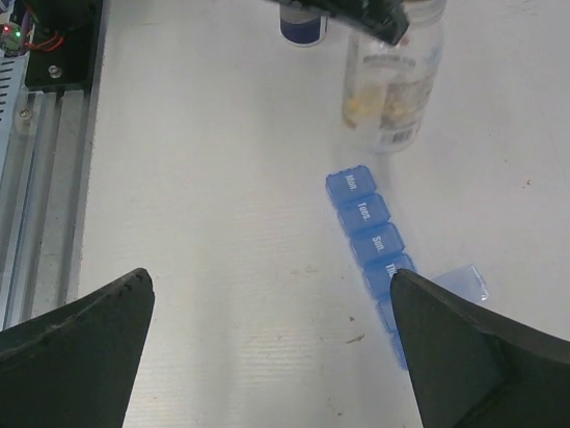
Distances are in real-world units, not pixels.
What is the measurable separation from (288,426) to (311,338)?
0.068 meters

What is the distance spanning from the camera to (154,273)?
1.132 ft

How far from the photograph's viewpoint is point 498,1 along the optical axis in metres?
0.463

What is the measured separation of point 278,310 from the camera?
1.085 feet

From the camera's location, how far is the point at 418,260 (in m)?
0.346

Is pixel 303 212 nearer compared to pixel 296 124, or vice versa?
pixel 303 212

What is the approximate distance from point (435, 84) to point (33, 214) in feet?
1.357

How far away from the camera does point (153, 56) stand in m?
0.442

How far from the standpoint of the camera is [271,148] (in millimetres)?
393

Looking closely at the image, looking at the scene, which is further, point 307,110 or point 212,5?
point 212,5

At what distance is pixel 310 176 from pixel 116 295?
28.2 centimetres

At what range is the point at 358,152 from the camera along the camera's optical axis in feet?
1.276

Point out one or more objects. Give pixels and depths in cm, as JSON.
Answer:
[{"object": "small round cap", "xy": [303, 24], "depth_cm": 41.4}, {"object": "strip", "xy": [367, 228], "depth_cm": 33.5}]

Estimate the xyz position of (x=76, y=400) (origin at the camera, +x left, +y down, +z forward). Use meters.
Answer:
(0.048, 0.043, 0.089)

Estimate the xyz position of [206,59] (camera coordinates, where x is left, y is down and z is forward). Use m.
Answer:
(0.085, -0.166, 0.439)

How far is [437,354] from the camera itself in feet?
0.356

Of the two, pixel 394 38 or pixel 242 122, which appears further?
pixel 242 122

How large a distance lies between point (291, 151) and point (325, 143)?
0.111ft
